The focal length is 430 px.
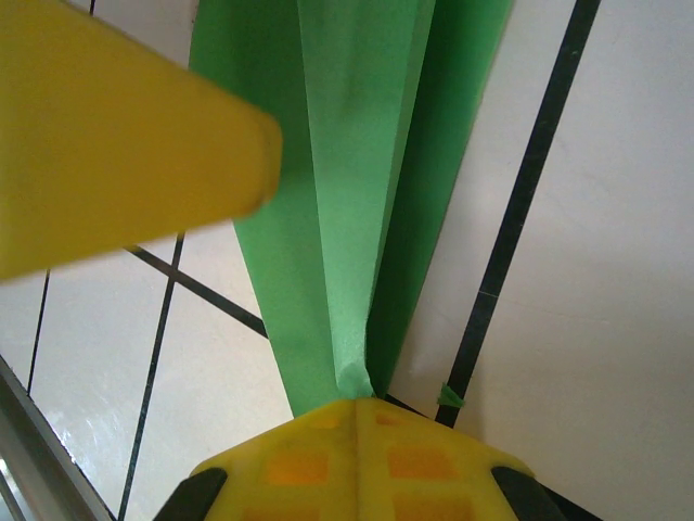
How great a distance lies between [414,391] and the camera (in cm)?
8.9

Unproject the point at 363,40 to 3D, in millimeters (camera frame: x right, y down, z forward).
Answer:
(3, -43, 81)

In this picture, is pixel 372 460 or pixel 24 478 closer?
pixel 372 460

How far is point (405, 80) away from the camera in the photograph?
0.079m

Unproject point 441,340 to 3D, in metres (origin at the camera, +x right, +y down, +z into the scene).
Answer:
(0.019, 0.015, 0.086)

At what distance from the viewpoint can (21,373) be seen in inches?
8.68

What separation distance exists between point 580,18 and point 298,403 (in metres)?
0.097

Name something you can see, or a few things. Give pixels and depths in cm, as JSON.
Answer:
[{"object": "bright-green folded paper", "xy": [347, 163], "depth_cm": 8.6}]

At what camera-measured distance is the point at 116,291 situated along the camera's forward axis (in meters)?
0.164

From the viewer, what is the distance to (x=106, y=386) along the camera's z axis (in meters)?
0.167

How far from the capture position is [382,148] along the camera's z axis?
0.268 ft

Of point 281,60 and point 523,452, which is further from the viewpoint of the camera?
point 281,60

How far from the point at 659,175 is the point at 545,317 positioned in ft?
0.093

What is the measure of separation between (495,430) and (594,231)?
0.040 meters

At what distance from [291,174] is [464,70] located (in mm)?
44

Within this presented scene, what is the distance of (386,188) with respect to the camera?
0.268ft

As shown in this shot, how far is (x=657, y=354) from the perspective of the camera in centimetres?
6.5

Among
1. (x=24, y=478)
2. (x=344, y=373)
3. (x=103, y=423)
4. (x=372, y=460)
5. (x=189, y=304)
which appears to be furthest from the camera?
(x=24, y=478)
